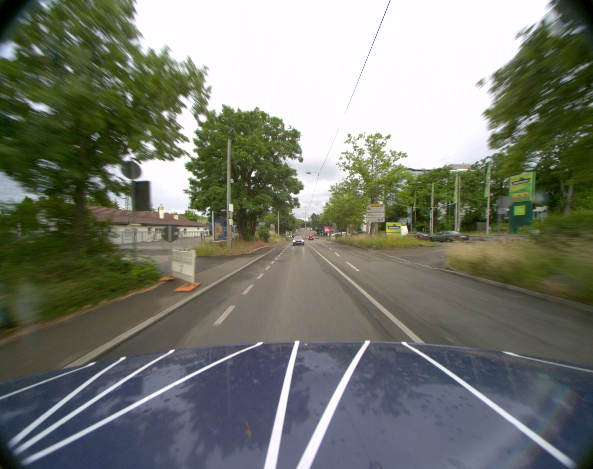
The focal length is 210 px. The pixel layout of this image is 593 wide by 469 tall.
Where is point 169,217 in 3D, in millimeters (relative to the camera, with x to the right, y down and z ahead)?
(-25398, -3816, 41192)

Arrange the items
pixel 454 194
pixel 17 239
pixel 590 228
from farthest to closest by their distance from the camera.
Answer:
pixel 454 194, pixel 590 228, pixel 17 239

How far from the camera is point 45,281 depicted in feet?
15.9

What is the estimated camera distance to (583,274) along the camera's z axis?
4.42 metres

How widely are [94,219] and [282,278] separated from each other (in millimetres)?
6166

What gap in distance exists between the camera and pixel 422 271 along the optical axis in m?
9.07

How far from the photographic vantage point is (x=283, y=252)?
20276 mm

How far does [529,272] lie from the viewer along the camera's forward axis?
542cm

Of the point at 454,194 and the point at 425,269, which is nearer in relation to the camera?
the point at 425,269

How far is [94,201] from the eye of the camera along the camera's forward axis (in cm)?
737

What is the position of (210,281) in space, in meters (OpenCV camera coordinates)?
(-3.20, 1.63, 7.63)

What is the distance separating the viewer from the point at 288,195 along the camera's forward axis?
22.2m

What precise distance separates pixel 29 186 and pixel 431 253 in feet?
61.6

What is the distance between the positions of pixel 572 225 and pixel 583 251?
1940 mm

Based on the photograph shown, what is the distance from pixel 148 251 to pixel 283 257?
1385cm

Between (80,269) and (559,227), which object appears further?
(559,227)

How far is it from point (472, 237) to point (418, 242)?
38.0ft

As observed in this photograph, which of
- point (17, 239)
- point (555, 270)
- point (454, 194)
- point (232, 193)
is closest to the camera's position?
point (555, 270)

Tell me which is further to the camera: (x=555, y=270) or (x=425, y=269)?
(x=425, y=269)

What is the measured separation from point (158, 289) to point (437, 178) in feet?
149

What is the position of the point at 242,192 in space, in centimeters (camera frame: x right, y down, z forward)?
(-530, -422, 1991)

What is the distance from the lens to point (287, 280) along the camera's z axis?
758cm

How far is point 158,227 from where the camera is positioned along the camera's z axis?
30519 millimetres
